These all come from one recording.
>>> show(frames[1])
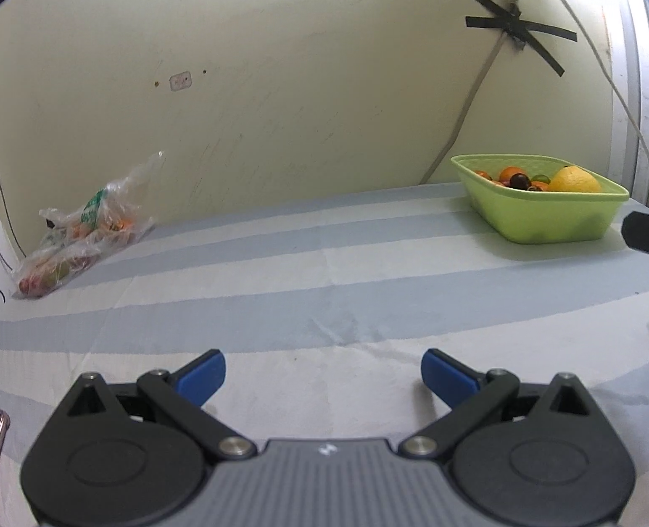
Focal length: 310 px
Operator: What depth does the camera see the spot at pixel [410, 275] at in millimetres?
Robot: 239 millimetres or so.
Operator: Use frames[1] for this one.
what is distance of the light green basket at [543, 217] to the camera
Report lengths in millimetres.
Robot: 223 millimetres from the camera.
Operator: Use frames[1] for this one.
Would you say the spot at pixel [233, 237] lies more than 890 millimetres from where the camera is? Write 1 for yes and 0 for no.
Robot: 0
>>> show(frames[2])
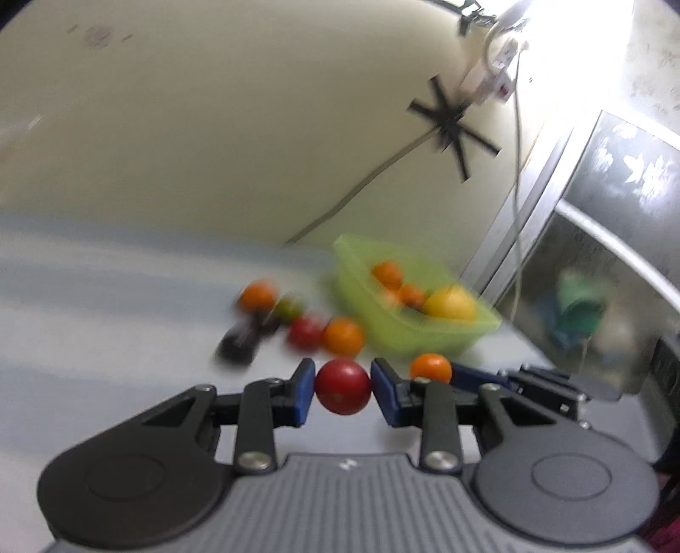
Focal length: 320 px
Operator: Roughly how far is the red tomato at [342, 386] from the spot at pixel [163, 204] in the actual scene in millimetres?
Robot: They're about 342 millimetres apart.
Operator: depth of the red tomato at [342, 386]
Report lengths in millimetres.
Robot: Depth: 128 millimetres.
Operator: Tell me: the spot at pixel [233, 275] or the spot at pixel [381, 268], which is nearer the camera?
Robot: Closer: the spot at pixel [233, 275]
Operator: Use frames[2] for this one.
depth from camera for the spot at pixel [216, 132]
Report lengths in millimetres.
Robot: I'd estimate 319 millimetres.
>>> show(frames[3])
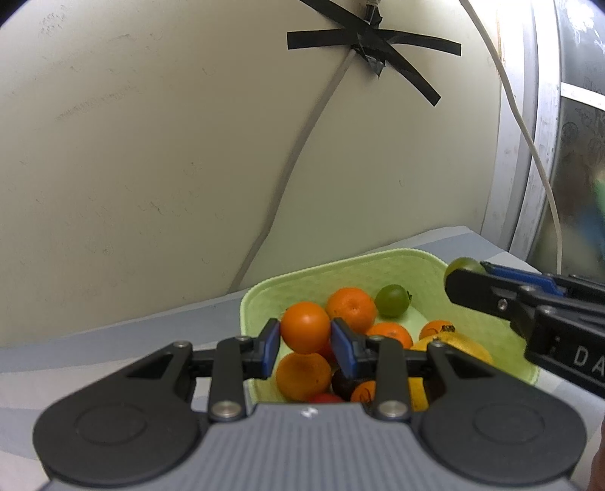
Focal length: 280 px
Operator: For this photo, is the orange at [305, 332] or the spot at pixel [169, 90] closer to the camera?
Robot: The orange at [305, 332], by the look of it.
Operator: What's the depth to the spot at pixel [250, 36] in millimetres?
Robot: The spot at pixel [250, 36] sits about 197 millimetres away.
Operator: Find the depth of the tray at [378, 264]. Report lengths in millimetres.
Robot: About 256 millimetres from the camera.
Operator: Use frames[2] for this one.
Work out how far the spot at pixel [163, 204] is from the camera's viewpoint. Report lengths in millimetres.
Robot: Roughly 336 millimetres.
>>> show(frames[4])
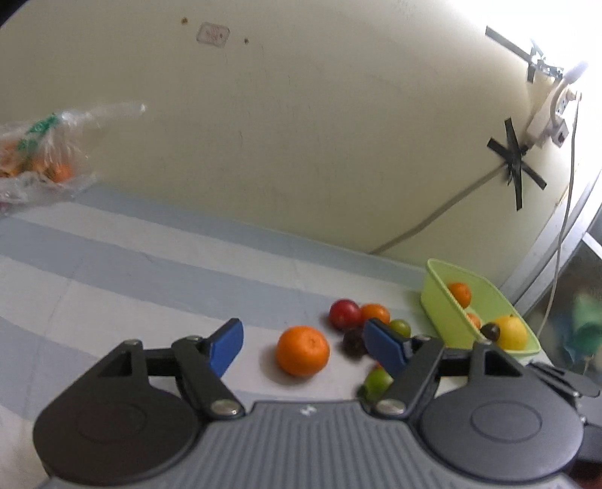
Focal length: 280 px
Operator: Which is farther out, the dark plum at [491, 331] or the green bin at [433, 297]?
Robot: The green bin is the more distant one.
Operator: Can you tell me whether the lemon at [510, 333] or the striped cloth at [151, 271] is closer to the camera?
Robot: That would be the striped cloth.
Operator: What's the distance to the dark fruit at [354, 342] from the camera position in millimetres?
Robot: The depth is 232 millimetres.
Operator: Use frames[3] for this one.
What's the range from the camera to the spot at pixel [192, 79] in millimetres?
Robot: Roughly 201 millimetres.
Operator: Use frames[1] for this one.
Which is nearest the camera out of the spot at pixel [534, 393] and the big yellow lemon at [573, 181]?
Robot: Should be the spot at pixel [534, 393].
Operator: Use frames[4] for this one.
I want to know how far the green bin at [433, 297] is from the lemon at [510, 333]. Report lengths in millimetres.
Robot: It's about 117 millimetres.
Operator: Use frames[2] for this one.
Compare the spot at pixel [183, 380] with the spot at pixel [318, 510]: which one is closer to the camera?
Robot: Looks like the spot at pixel [318, 510].
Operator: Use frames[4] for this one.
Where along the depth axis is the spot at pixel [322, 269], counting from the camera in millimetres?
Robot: About 350 millimetres.
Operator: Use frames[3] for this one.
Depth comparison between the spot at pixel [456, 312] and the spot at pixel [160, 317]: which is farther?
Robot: The spot at pixel [160, 317].
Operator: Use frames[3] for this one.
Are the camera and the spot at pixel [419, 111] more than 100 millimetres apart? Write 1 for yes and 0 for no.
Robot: 1
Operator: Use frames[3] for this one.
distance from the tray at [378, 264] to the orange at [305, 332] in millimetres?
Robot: Straight line: 141 millimetres.
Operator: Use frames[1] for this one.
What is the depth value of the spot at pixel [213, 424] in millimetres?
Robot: The depth is 66 millimetres.
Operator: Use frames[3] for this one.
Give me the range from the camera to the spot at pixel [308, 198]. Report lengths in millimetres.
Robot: 304 millimetres.
